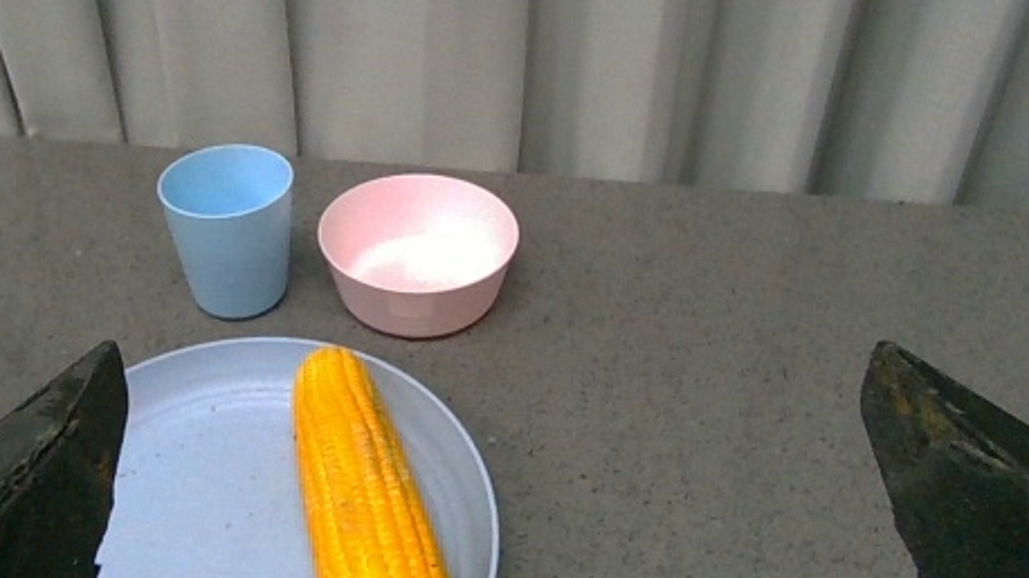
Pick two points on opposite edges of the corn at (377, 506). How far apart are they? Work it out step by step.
Real size ≈ 4.7 cm
Edge pixels: (308, 527), (418, 495)
Apparent size = √((418 − 308)² + (527 − 495)²) = 115 px
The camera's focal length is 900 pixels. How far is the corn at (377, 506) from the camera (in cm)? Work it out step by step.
Depth = focal length × real size ÷ apparent size = 900 × 4.7 ÷ 115 = 36.8 cm
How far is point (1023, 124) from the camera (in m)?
0.640
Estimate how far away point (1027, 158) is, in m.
0.645
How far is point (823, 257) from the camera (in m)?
0.588
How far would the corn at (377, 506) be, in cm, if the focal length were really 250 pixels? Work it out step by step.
Depth = focal length × real size ÷ apparent size = 250 × 4.7 ÷ 115 = 10.2 cm
